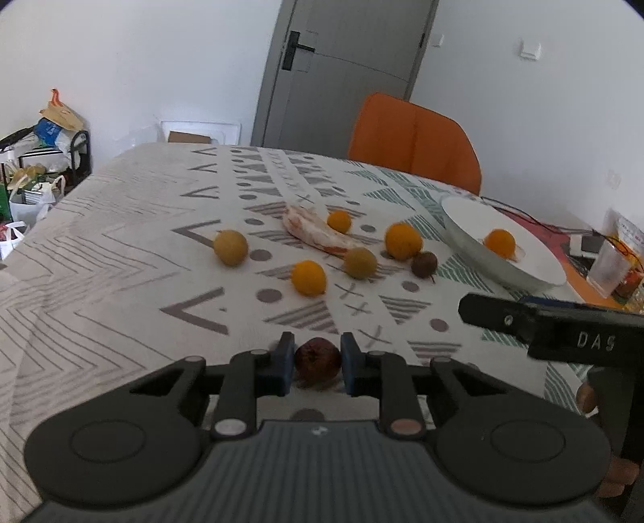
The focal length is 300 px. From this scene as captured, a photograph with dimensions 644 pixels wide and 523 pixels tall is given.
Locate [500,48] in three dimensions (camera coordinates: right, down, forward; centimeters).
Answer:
(79.6, -97.6, 86.5)

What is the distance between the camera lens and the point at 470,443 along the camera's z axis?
5.0 cm

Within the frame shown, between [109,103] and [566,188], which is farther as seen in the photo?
[109,103]

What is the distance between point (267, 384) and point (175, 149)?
0.442 m

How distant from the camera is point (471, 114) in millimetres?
1122

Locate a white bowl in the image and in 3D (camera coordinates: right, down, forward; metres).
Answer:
(535,266), at (0.308, -0.005, 0.346)

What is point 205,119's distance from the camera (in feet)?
4.579

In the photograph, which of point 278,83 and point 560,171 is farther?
point 278,83

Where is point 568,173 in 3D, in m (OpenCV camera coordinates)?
(0.830, -0.318, 0.700)

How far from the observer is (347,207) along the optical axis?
0.335 m

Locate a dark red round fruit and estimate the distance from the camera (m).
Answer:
(318, 362), 0.128 m

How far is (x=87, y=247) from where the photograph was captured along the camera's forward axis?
18.6 cm

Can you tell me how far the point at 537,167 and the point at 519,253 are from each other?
0.779m

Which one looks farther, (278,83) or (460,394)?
(278,83)

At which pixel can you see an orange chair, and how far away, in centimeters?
(415, 139), 81.1 centimeters

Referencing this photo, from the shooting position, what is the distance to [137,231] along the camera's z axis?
0.217 metres

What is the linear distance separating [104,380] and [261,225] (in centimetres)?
19.1

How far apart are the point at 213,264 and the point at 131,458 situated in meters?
0.180

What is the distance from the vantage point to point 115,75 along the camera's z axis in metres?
1.067

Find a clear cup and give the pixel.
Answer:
(609, 268)

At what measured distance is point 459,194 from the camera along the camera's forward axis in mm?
558
